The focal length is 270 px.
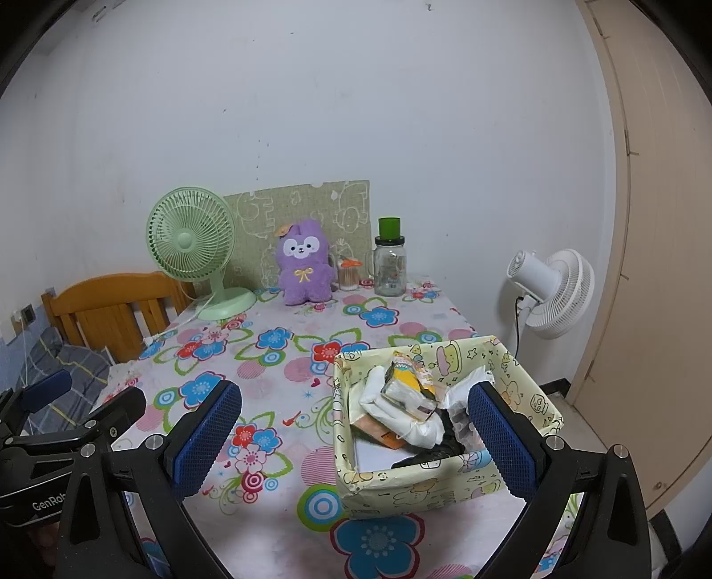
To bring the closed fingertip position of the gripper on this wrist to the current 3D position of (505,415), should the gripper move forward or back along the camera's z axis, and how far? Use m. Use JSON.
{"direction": "back", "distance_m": 0.048}

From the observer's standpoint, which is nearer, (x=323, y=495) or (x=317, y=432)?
(x=323, y=495)

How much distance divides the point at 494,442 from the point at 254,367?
425 mm

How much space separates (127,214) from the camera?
634 millimetres

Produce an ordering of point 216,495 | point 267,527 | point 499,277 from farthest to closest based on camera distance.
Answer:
point 499,277, point 216,495, point 267,527

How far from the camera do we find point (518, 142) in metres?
0.646

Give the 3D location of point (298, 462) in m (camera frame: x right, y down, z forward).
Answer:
(-0.063, 0.178, 0.271)

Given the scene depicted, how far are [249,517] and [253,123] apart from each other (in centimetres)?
82.6

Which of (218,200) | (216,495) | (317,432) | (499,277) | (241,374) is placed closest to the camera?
(216,495)

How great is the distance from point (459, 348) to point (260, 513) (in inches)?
11.31

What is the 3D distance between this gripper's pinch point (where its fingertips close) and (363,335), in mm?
391

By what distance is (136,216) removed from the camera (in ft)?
2.110

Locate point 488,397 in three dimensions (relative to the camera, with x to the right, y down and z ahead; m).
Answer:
(0.053, 0.036, 0.095)

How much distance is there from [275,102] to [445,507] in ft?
2.908

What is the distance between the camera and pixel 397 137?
64.2 cm

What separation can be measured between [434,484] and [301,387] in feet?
0.872

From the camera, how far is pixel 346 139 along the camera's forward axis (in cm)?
63.7

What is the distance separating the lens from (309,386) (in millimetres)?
394

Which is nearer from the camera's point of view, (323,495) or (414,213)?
(323,495)

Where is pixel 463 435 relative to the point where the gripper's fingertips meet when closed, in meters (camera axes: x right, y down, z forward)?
(0.100, 0.084, 0.090)

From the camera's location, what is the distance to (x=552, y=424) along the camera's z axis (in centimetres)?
17.4

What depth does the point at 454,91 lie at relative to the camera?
22.90 inches

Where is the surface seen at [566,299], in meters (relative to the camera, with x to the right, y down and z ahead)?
(0.577, -0.015, 0.583)

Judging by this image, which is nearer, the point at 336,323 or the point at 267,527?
the point at 267,527

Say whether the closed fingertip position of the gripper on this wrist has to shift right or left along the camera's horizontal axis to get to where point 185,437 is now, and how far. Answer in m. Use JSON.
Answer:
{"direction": "left", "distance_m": 0.055}

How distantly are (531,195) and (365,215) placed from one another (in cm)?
56.8

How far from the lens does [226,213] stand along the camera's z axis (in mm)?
512
